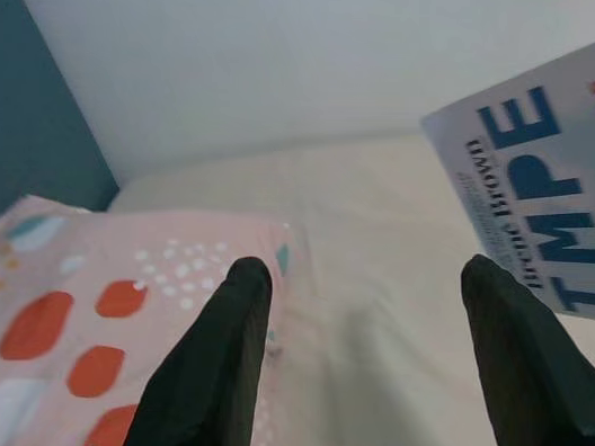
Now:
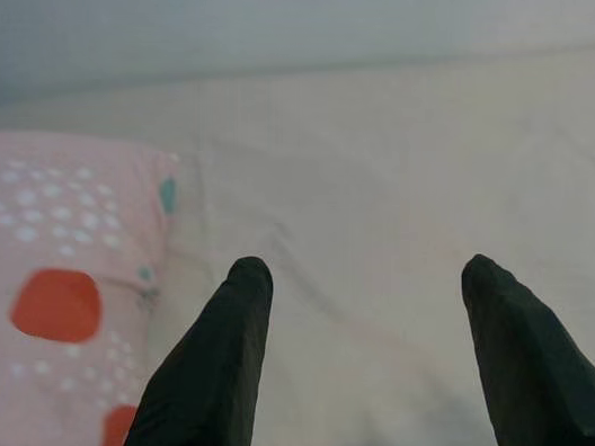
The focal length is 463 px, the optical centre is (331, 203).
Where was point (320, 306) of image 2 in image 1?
[424, 368]
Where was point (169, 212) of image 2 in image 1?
[284, 275]
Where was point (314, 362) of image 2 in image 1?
[422, 421]
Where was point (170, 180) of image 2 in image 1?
[284, 247]
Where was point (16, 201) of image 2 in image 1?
[175, 274]
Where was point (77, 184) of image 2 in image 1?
[217, 257]
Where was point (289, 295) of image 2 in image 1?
[394, 356]
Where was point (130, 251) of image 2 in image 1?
hidden
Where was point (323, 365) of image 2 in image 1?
[431, 425]
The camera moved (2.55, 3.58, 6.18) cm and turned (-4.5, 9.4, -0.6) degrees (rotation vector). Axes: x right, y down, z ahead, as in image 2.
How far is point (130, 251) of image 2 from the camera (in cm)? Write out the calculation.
In image 1: hidden, so can't triangulate
Estimated depth ≈ 40.5 cm
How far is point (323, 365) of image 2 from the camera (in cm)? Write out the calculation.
In image 1: (431, 425)
Lens distortion: small
Without the rotation = (431, 425) rotated by (4.5, -9.4, 0.6) degrees = (350, 378)
Parallax in x = 350 - 323 = 27 px
Pixels from centre = 350 - 331 = 19 px
Depth = (focal length · move right - pixels from centre · move ahead) / parallax = (463 · 2.55 - 19 · 6.18) / 27 = (1180.65 - 117.42) / 27 = 1063.23 / 27 = 39.4 cm
